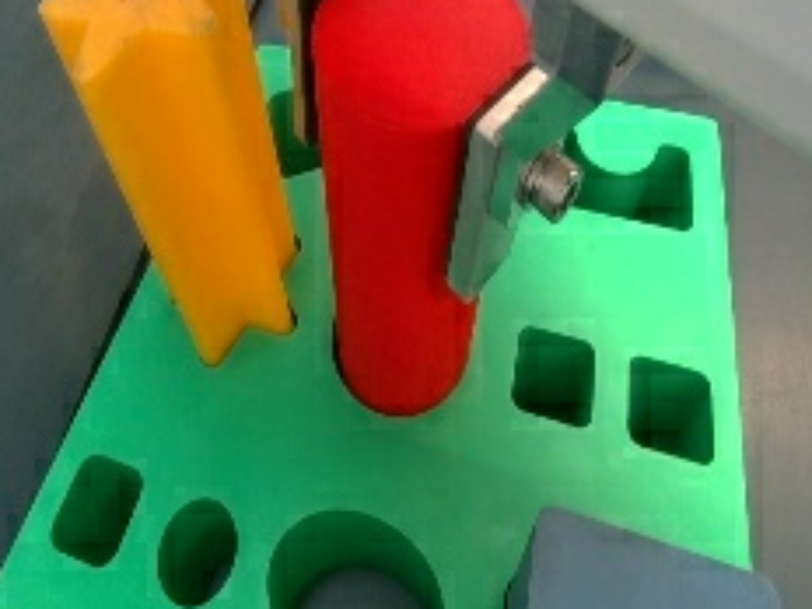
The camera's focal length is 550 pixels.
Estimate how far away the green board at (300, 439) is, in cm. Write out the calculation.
Real size ≈ 23.9 cm
Opposite edges: (60, 457), (737, 407)
Size in the image = √((737 − 60)² + (457 − 407)²) = 679 px
Distance from the camera = focal length × real size ÷ size in the image = 550 × 23.9 ÷ 679 = 19.4 cm
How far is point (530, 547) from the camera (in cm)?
12.8
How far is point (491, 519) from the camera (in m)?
0.176
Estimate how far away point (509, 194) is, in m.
0.107
